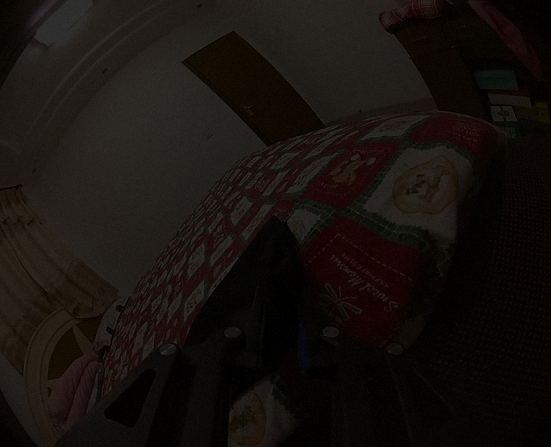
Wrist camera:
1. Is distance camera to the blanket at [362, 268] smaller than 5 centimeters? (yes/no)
No.
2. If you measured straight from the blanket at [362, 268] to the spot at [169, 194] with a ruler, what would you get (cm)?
250.8 centimeters.
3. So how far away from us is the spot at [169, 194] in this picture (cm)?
220.0 centimeters.
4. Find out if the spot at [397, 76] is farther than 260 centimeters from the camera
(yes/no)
No.
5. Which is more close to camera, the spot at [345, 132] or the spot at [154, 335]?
The spot at [345, 132].
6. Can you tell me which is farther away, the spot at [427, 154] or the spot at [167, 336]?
The spot at [167, 336].
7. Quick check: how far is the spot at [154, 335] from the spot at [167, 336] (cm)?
16.2 centimeters.
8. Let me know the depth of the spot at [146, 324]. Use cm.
60.8 centimeters.
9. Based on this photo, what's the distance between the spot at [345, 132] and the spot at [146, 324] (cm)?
82.5 centimeters.
